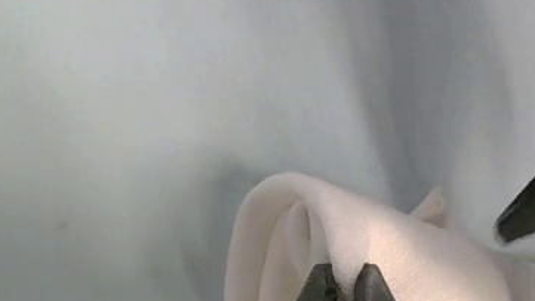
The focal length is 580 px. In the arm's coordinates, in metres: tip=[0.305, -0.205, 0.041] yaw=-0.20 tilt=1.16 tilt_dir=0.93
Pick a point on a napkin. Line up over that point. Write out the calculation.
Napkin: at (467, 279)
Going straight down, the gripper lands at: (300, 277)
Gap right in the picture ≈ 0.060 m
Gap up in the picture ≈ -0.001 m
Picture right, in the arm's axes = (cos(yaw), sin(yaw)) = (cos(-0.20), sin(-0.20)) = (0.980, -0.199)
Picture up, in the arm's axes = (-sin(yaw), cos(yaw)) = (0.199, 0.980)
Move = gap right × picture right + gap up × picture up = 0.060 × (0.980, -0.199) + (-0.001) × (0.199, 0.980) = (0.059, -0.013) m
New position = tip + move = (0.305, -0.205) + (0.059, -0.013) = (0.364, -0.218) m
Distance to move = √(0.059² + (-0.013)²) = 0.060 m
Lined up to begin with (within 0.02 m)? 0.060 ≥ 0.02, so no
